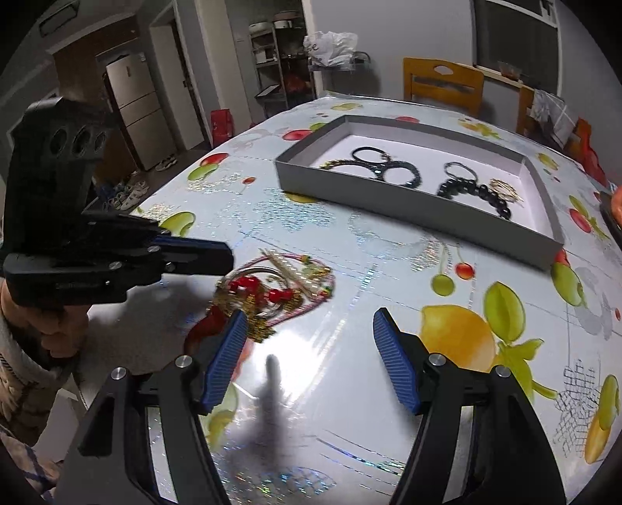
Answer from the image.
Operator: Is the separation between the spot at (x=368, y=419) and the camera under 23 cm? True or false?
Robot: True
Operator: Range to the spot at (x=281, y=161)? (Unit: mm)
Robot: 245
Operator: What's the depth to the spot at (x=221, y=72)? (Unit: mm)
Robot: 1691
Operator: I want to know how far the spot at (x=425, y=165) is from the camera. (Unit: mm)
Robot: 264
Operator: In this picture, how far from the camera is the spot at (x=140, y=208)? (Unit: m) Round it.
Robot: 0.30
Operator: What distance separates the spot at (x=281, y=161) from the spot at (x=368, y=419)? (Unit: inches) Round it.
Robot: 10
